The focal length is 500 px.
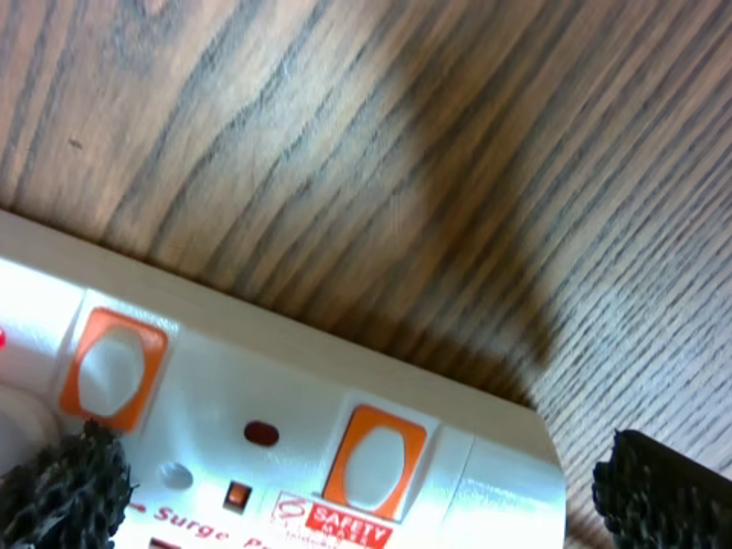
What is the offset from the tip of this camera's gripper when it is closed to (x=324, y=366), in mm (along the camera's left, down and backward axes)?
(9, -16, -6)

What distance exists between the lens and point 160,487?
102mm

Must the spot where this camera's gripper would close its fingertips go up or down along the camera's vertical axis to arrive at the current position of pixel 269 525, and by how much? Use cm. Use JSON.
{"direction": "down", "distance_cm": 1.8}

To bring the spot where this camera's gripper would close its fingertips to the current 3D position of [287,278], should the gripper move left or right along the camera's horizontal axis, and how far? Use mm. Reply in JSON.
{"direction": "left", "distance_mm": 18}

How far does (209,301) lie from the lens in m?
0.107

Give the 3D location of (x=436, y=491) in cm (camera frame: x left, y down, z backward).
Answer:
(-1.4, 4.4, -10.0)

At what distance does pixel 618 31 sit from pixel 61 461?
120 mm

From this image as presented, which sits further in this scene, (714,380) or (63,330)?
(714,380)

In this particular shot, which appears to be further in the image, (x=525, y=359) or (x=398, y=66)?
(x=525, y=359)

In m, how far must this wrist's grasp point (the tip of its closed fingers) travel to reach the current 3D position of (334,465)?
0.009

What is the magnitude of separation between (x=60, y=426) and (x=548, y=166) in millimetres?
108

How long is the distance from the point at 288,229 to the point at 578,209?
0.061m

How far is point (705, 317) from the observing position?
109mm

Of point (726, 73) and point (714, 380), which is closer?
point (726, 73)

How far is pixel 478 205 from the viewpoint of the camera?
0.339ft

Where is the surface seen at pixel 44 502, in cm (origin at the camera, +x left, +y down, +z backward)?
(4.7, 3.3, -7.3)

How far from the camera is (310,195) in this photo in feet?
0.344

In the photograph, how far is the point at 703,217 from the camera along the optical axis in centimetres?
10.1

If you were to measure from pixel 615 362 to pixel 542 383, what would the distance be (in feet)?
0.057

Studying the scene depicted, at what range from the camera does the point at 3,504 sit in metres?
0.065

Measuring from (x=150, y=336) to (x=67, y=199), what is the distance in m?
0.039

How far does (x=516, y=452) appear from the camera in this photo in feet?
0.331

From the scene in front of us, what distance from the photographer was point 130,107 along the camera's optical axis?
0.101m

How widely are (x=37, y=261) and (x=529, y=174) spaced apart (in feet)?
0.326

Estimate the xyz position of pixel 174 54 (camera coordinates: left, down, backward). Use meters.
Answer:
(0.038, -0.043, -0.097)
